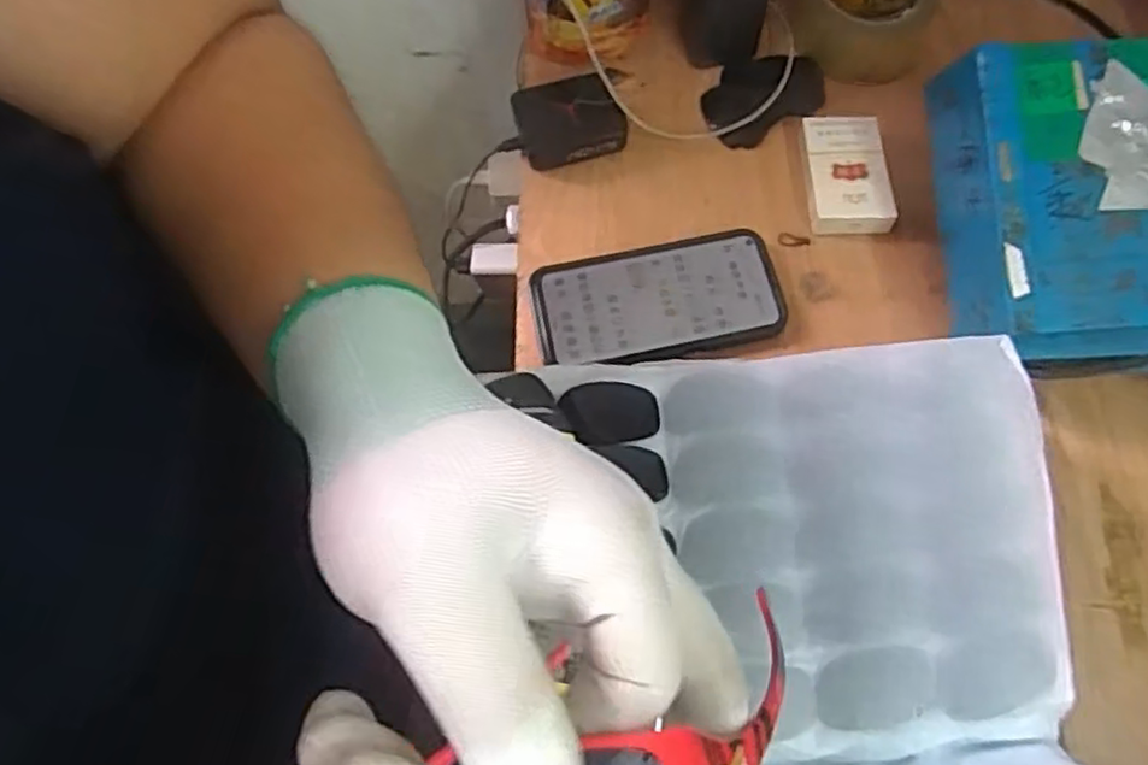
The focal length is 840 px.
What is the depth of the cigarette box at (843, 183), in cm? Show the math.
Opposite edges: (848, 116), (848, 235)
Real size across the line of sight ≈ 8.7 cm
Apparent size = 235 - 116 = 119 px
Distance from the camera = focal length * real size / apparent size = 840 * 8.7 / 119 = 61.4 cm
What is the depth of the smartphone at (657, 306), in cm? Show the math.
Opposite edges: (535, 327), (777, 280)
Real size across the line of sight ≈ 16.8 cm
Apparent size = sqrt((777 - 535)^2 + (327 - 280)^2) = 247 px
Distance from the camera = focal length * real size / apparent size = 840 * 16.8 / 247 = 57.1 cm
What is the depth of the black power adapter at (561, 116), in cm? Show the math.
Opposite edges: (518, 142), (626, 117)
Real size across the line of sight ≈ 8.2 cm
Apparent size = sqrt((626 - 518)^2 + (142 - 117)^2) = 111 px
Distance from the camera = focal length * real size / apparent size = 840 * 8.2 / 111 = 62.1 cm
